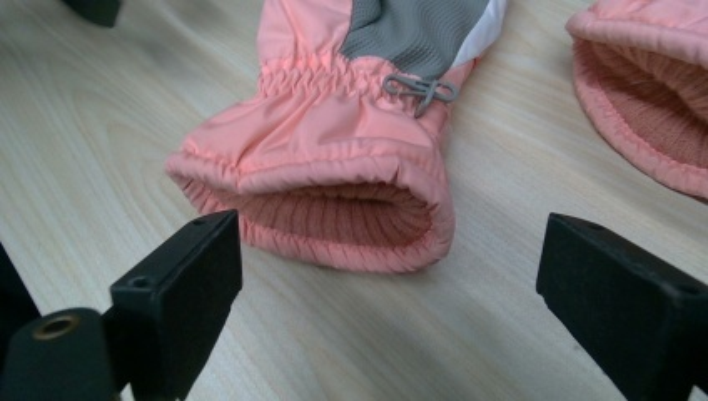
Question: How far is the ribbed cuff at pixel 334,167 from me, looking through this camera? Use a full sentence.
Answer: Looking through the camera, the ribbed cuff at pixel 334,167 is about 90 millimeters away.

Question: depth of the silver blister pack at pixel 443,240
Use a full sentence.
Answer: I can't find the silver blister pack in this picture.

